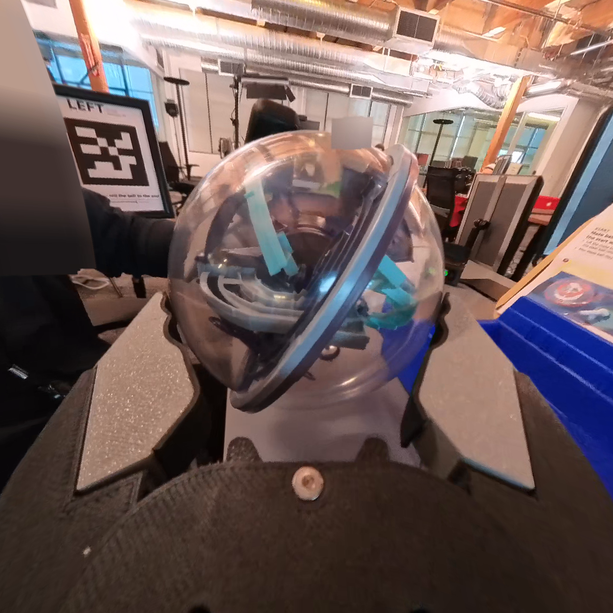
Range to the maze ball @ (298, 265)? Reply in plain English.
The distance from the camera to the maze ball @ (298, 265) comes out to 0.099m.
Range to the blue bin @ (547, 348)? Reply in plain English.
The distance from the camera to the blue bin @ (547, 348) comes out to 0.341m.
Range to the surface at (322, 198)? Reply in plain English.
The distance from the camera to the surface at (322, 198) comes out to 0.104m.
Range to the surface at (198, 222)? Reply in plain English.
The distance from the camera to the surface at (198, 222) comes out to 0.110m.
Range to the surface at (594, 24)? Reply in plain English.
The distance from the camera to the surface at (594, 24) comes out to 3.938m.
